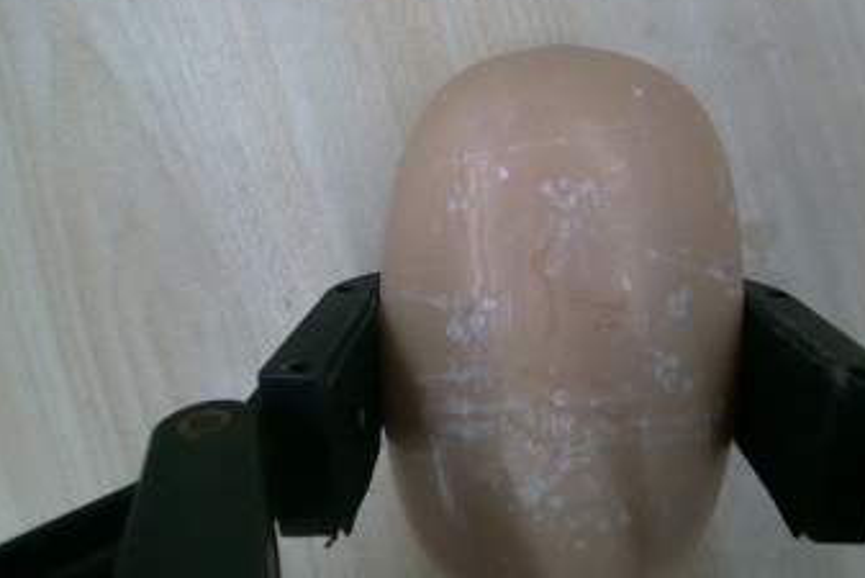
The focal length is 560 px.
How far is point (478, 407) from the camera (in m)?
0.073
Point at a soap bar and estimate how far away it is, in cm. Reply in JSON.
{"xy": [563, 289], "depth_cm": 7.1}
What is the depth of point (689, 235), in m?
0.074
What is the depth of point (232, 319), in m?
0.111
